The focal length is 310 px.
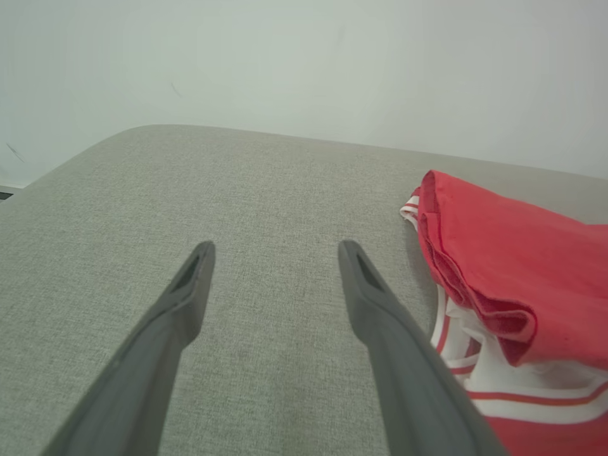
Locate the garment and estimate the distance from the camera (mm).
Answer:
(532, 265), 225 mm

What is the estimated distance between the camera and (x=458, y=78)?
1.961 ft

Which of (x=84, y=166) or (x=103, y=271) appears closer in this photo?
(x=103, y=271)

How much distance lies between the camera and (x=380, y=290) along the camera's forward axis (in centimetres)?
8.8

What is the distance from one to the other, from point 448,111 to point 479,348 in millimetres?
562

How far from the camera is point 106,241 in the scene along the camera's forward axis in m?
0.237

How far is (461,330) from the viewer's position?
195 millimetres

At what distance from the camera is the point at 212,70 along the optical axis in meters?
0.603

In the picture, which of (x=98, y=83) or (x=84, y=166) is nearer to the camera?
(x=84, y=166)

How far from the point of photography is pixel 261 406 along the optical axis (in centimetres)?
16.1

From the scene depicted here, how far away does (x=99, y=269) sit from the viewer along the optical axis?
21.4 centimetres

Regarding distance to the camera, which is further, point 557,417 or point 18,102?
point 18,102

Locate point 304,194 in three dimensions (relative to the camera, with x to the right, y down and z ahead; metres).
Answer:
(0.000, -0.034, 0.314)

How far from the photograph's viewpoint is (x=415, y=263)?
249mm

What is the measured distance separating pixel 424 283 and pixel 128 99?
2.265ft

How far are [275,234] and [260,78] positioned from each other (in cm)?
46.5

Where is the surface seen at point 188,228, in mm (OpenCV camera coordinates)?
(-99, 0, 257)

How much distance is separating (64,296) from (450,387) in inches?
9.23
